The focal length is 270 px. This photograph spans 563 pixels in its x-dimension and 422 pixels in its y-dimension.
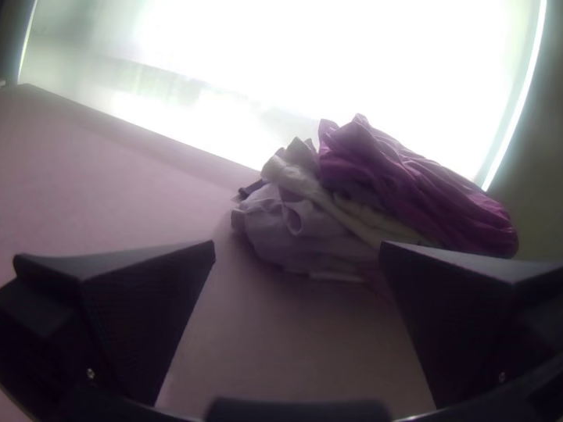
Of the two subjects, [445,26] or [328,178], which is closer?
[328,178]

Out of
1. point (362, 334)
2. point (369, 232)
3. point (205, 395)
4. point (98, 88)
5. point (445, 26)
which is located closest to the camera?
point (205, 395)

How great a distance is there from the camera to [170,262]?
0.074m

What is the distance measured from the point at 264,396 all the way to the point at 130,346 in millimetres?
163

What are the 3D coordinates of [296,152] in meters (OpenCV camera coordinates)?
(0.020, -0.077, 0.350)

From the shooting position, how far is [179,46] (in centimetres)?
57.3

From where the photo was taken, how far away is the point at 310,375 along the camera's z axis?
0.663ft

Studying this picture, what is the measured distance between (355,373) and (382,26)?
0.685 meters

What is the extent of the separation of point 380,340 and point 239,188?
1.081 feet

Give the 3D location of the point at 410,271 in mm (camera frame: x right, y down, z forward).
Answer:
(42, 21, 80)

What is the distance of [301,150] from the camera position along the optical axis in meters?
0.349

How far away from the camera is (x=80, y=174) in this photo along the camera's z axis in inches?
12.38

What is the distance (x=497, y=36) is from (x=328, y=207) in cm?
73.4

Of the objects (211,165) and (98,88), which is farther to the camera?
(98,88)

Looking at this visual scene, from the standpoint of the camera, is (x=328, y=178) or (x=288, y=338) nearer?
(x=288, y=338)

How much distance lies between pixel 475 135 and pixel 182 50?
0.831 meters

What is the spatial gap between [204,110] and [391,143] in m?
0.493

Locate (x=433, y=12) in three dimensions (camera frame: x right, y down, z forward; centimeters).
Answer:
(38.2, -49.4, 45.7)

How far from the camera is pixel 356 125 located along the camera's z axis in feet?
0.966

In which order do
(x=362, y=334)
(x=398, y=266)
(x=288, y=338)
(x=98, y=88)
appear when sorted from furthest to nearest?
1. (x=98, y=88)
2. (x=362, y=334)
3. (x=288, y=338)
4. (x=398, y=266)

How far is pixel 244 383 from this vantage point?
0.179m

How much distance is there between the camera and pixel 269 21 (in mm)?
530

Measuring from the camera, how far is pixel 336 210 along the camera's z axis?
29.1 centimetres
